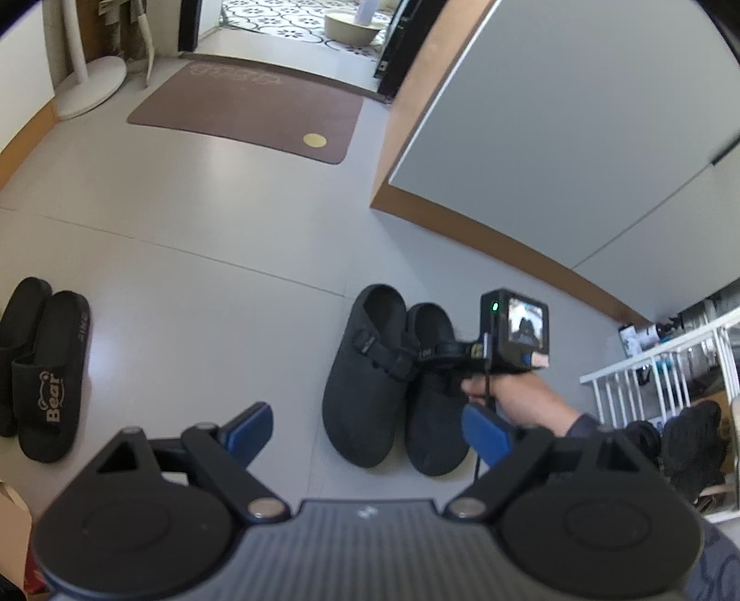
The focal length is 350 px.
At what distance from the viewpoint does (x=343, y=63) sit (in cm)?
94.6

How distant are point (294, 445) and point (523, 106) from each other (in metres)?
0.640

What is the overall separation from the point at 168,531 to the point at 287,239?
61.5 cm

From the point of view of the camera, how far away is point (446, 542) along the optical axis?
5.1 cm

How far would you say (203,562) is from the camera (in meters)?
0.042

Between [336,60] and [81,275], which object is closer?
[81,275]

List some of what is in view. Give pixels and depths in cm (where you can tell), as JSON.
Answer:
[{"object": "brown door mat", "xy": [250, 115], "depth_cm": 71.7}, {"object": "white railing", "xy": [657, 370]}]

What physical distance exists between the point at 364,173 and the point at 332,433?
589mm

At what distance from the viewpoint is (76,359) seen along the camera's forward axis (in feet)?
1.268

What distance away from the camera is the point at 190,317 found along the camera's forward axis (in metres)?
0.503

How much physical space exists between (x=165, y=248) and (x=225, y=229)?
0.119 m

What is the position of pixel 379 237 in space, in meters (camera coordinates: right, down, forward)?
(0.024, -0.181, 0.691)

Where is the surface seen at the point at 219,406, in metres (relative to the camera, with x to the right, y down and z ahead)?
(-0.224, 0.122, 0.471)

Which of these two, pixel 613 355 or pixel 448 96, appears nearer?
pixel 448 96

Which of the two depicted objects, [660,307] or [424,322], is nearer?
[424,322]

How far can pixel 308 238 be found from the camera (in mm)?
633

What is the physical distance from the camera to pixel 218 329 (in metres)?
0.513

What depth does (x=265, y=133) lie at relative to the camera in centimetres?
70.6
